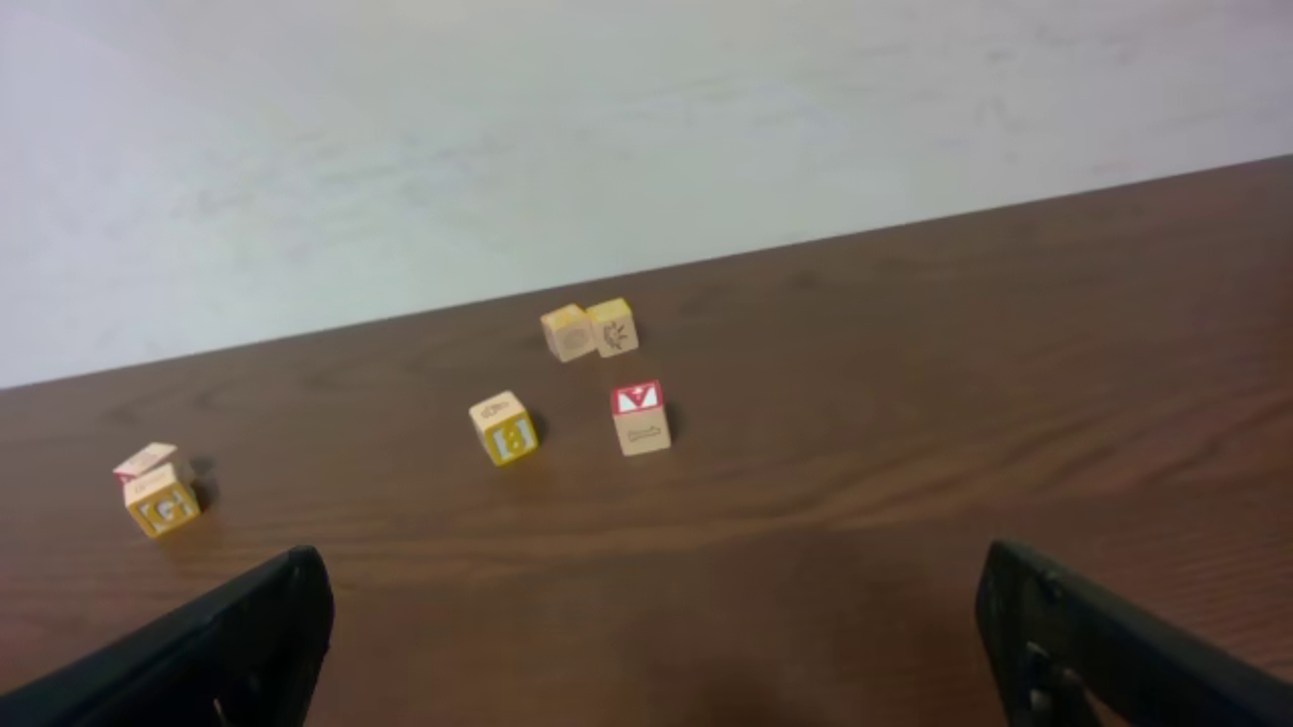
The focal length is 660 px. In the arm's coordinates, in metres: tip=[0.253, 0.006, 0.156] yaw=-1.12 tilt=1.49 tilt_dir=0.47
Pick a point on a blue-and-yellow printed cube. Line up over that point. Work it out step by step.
Blue-and-yellow printed cube: at (500, 417)
Spot straight below the gripper: below the picture
Offset right in the picture ≈ -0.117 m
Offset up in the picture ≈ 0.262 m
Picture right, in the arm's axes = (cos(yaw), sin(yaw)) = (cos(-1.12), sin(-1.12)) = (0.436, -0.900)
Picture up, in the arm's axes = (-sin(yaw), cos(yaw)) = (0.900, 0.436)
Move = offset right × picture right + offset up × picture up = -0.117 × (0.436, -0.900) + 0.262 × (0.900, 0.436) = (0.185, 0.220) m
New position = tip + move = (0.253, 0.006) + (0.185, 0.220) = (0.438, 0.226) m
Distance to move = √(0.185² + 0.220²) = 0.287 m
Already lined up (within 0.02 m)? 0.287 ≥ 0.02, so no
